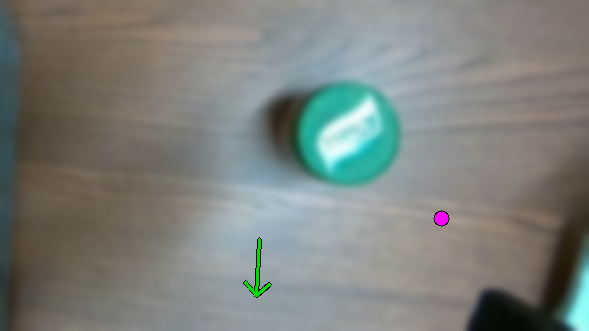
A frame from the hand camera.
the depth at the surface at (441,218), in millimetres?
Somewhere near 454 millimetres.

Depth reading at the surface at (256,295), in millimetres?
Looks like 429 millimetres.

